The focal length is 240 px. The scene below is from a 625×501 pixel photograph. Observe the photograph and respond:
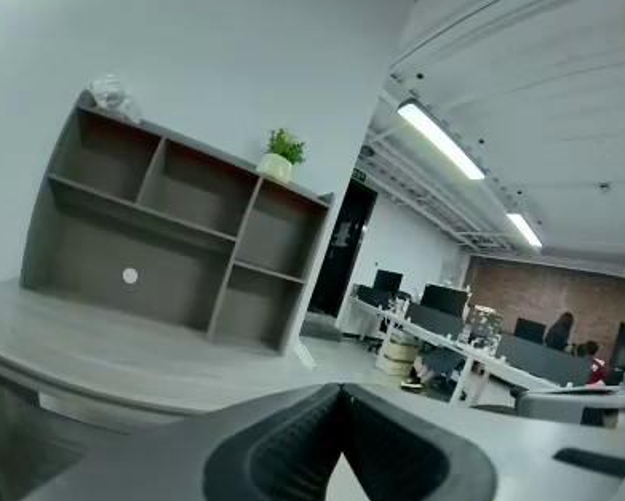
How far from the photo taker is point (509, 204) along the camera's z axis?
3.036m

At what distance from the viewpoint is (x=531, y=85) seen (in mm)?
1298

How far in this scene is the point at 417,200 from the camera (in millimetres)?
4237

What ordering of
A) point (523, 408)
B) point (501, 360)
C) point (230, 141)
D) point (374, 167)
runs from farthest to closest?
point (374, 167), point (501, 360), point (230, 141), point (523, 408)

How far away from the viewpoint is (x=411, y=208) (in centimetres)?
465.8

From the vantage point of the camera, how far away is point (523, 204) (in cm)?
292.8

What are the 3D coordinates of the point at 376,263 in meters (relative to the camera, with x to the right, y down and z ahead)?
(1.199, 0.235, 4.427)

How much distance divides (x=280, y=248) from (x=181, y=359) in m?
0.496

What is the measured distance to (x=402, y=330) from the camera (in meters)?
3.011

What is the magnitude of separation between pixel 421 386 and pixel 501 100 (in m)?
3.168

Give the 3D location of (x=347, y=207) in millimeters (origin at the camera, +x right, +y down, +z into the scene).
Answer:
(701, -881, 4830)

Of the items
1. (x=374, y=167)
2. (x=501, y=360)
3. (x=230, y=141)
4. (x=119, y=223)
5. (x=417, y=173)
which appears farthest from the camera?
(x=374, y=167)

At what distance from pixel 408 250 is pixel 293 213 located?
4.281 metres

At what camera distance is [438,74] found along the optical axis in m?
1.707

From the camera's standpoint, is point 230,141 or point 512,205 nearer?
point 230,141

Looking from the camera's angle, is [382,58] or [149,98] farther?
[382,58]

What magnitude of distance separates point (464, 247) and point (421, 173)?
325.1 centimetres

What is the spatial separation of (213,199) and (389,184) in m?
3.745

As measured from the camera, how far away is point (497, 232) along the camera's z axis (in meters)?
4.057

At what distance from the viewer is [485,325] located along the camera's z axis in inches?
82.74

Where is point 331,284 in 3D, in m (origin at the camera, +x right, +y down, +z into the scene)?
(0.360, 0.640, 4.548)

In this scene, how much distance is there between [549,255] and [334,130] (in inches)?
225.54
